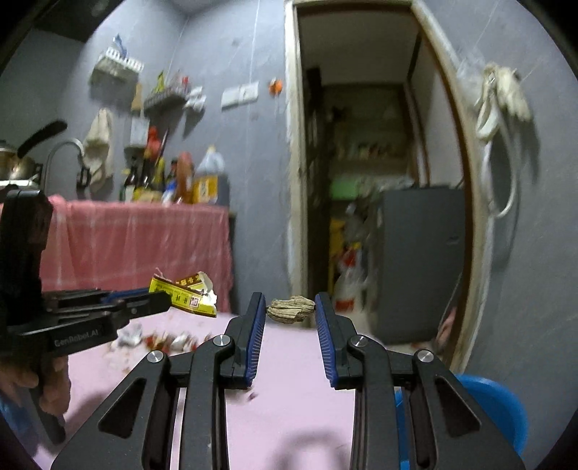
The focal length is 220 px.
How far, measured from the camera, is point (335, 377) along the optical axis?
64 mm

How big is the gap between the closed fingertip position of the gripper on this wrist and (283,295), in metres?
0.69

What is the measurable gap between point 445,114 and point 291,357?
154.6cm

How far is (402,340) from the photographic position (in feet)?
3.38

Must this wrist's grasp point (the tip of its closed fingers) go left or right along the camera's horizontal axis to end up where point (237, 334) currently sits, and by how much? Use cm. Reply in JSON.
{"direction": "left", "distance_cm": 2.1}

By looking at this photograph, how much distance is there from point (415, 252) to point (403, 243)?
80 mm

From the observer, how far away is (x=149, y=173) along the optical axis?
0.74 m

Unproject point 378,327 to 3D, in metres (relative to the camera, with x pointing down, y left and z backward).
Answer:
(0.463, -0.494, -1.061)

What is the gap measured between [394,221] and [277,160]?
62.9cm

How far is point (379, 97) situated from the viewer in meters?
1.72

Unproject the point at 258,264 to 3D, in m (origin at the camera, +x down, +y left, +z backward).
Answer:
(0.087, 0.105, -0.812)

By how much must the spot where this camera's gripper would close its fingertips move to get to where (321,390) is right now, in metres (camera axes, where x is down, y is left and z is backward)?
(0.134, -0.038, -0.080)

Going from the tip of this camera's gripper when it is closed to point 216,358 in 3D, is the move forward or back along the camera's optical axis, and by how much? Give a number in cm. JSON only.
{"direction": "back", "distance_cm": 6.2}

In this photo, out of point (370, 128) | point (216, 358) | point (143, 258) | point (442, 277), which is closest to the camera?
point (216, 358)

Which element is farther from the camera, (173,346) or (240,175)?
(240,175)

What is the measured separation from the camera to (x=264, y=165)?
0.78 meters

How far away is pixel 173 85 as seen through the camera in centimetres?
75.2

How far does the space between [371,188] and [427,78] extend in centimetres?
108.2

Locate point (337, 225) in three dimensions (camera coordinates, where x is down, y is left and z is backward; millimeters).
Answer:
(-116, -384, -1631)

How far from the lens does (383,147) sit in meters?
1.78

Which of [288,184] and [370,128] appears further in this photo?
[370,128]

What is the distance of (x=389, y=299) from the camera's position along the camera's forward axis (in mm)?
1025

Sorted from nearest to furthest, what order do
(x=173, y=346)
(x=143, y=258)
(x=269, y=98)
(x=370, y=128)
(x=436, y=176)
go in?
(x=173, y=346), (x=143, y=258), (x=269, y=98), (x=436, y=176), (x=370, y=128)

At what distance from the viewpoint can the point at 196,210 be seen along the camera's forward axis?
0.59m

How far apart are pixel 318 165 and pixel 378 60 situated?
3.897ft

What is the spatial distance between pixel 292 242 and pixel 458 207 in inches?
35.54
